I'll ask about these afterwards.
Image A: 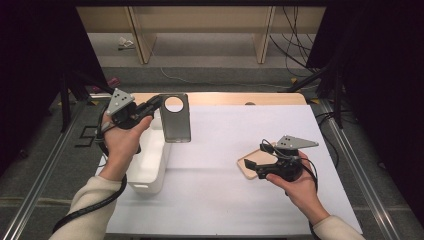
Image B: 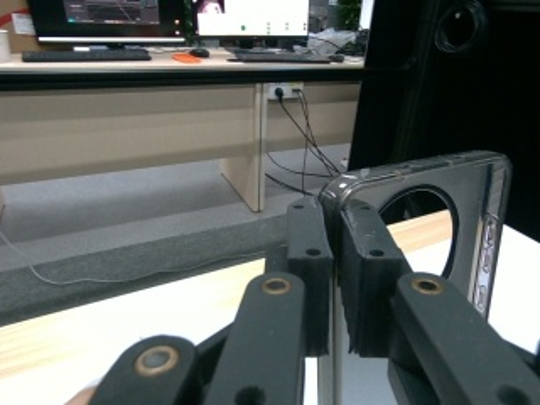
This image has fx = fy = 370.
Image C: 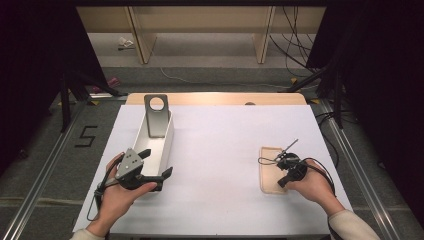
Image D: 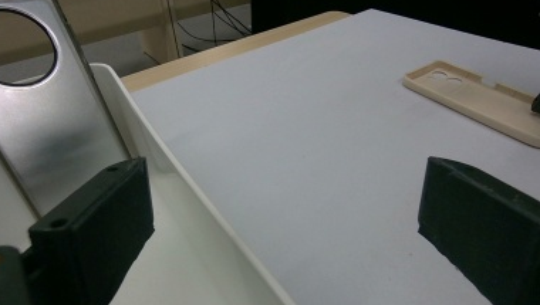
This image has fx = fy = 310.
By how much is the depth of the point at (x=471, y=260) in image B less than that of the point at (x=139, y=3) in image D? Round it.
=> 132 cm
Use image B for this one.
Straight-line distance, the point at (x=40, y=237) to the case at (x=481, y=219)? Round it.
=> 197 cm
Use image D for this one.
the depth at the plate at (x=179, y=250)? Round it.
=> 22 cm
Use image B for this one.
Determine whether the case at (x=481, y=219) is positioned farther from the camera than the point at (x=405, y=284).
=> yes
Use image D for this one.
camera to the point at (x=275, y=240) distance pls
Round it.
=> 23 cm
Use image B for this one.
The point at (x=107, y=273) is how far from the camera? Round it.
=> 153 cm
